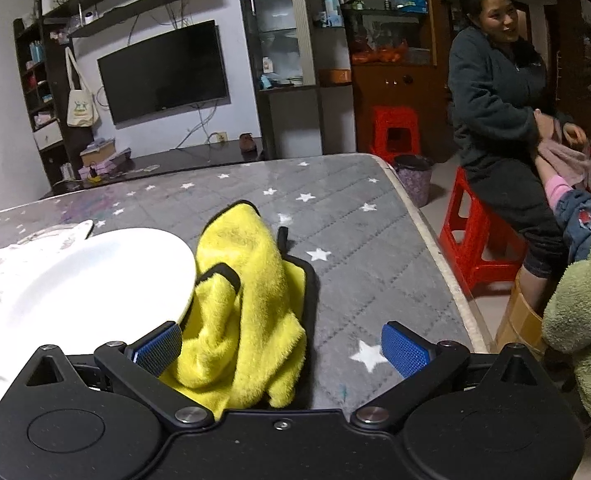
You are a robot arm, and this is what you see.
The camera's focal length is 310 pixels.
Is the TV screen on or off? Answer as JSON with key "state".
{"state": "off"}
Give me the depth of the red stool at (477, 239). [cm] Return JSON.
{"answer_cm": 93.4}
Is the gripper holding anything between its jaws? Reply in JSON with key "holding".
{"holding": false}
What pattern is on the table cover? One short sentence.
The grey table cover has white stars on a quilted-looking pattern.
